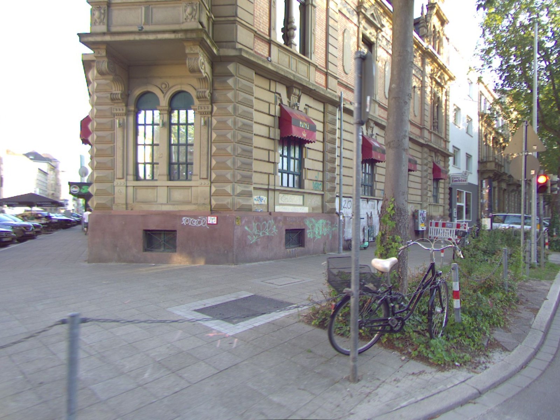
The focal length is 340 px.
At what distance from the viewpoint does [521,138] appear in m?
7.57

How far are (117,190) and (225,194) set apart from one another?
9.37 feet

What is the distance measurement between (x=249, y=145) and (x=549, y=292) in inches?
287

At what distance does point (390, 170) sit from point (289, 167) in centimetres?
626

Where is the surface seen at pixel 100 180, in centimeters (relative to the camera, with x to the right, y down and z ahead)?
(-461, -74, 915)

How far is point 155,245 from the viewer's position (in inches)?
361

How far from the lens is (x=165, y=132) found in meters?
9.00

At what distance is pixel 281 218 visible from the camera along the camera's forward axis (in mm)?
9899

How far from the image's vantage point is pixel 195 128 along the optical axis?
8838 millimetres

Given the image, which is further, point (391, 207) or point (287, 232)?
point (287, 232)

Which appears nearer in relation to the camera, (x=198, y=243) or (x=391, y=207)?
(x=391, y=207)

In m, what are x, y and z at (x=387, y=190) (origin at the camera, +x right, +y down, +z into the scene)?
(1.43, -0.25, 4.53)

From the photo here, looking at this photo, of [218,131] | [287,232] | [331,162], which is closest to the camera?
[218,131]

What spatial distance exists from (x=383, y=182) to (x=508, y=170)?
5.19 meters

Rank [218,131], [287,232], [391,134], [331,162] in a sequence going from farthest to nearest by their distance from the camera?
[331,162]
[287,232]
[218,131]
[391,134]

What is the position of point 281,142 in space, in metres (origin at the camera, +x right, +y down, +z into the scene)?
(0.04, -1.93, 10.35)

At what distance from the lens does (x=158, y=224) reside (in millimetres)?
8827

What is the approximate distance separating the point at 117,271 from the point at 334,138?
7.86 m

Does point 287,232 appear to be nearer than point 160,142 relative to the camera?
No

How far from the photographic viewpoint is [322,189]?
38.0ft

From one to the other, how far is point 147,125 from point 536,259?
1213 centimetres

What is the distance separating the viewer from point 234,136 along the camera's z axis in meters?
8.67

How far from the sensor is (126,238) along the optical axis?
8.95m
